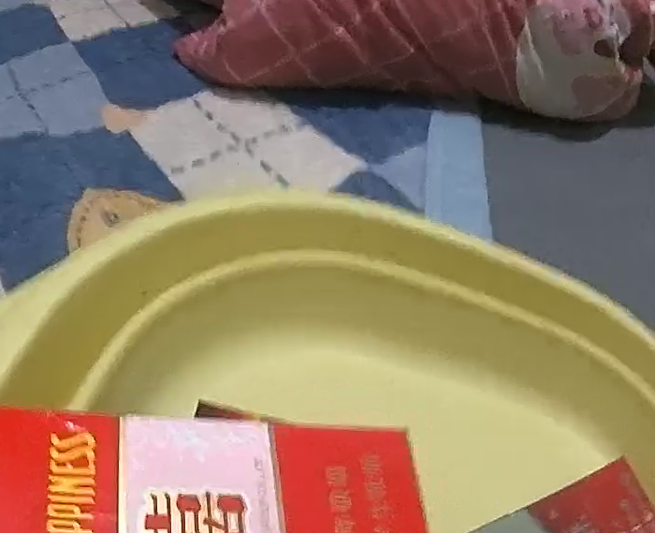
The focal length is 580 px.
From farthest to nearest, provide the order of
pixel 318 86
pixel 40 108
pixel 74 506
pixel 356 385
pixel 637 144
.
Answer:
pixel 637 144
pixel 318 86
pixel 40 108
pixel 356 385
pixel 74 506

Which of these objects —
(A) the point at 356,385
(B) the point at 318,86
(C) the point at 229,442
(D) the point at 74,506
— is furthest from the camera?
(B) the point at 318,86

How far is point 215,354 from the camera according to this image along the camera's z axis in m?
0.200

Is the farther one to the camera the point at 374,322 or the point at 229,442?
the point at 374,322

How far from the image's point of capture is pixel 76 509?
97 mm

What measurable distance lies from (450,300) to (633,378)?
0.292ft

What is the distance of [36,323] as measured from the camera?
146mm

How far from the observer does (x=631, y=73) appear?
429mm

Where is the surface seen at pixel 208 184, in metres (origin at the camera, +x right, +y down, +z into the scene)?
(-0.061, -0.044, 0.301)

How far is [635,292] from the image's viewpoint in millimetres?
319

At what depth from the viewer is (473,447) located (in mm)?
211

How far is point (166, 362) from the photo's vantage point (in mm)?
184

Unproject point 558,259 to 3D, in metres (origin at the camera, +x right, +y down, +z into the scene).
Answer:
(0.133, -0.009, 0.321)

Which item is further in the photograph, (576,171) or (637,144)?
(637,144)

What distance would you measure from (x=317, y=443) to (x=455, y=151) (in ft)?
0.945

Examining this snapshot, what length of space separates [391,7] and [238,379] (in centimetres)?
27.5

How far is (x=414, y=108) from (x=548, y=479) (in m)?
0.279

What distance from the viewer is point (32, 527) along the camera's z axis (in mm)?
92

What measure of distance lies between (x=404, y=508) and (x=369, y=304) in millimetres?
112

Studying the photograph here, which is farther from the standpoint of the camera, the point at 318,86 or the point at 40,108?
the point at 318,86

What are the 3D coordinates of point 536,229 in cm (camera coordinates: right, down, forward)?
(12.5, -2.5, 33.7)

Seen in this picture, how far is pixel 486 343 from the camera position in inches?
9.18

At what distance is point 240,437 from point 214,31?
0.333m
